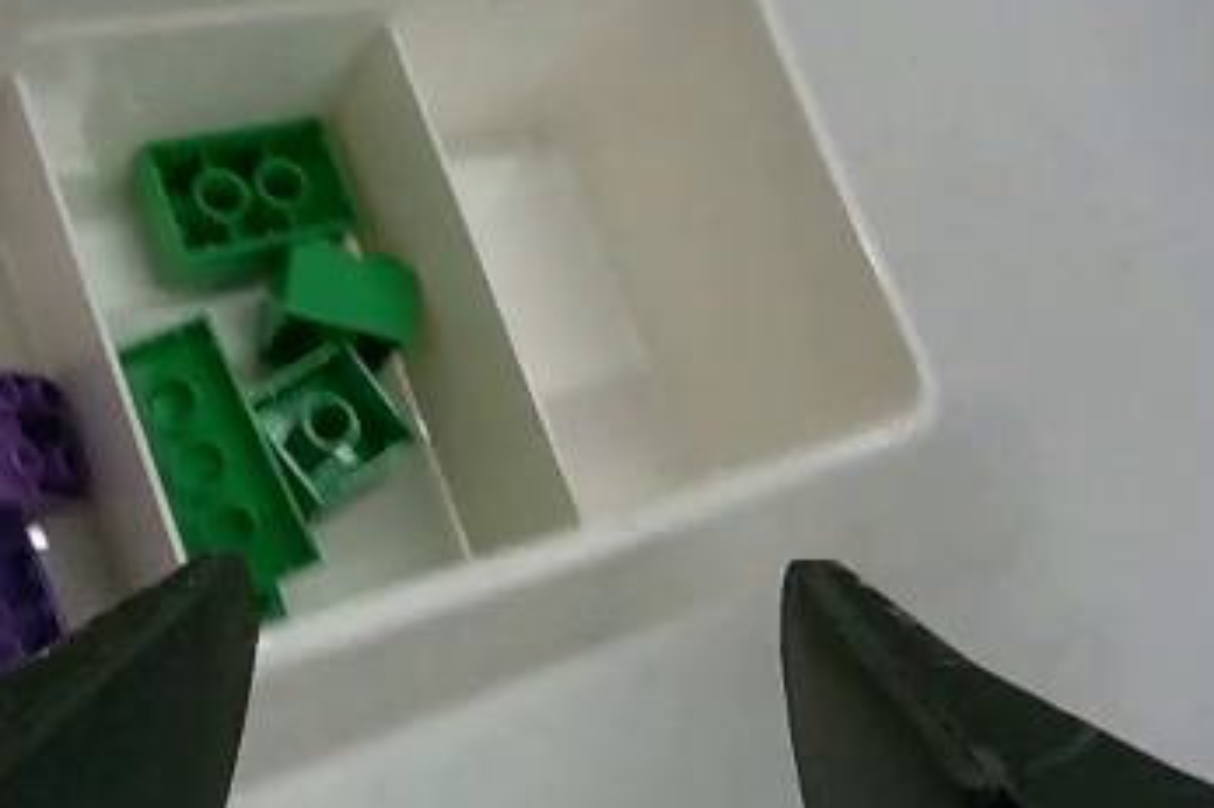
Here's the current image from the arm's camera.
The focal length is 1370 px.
- If a spotlight crossed the photo starting at the left edge, would it light the green brick located at (x=225, y=201) after or before lighting the centre?
- before
- If you covered the left half of this photo with your hand, would most of the green brick located at (x=225, y=201) still be visible?
- no
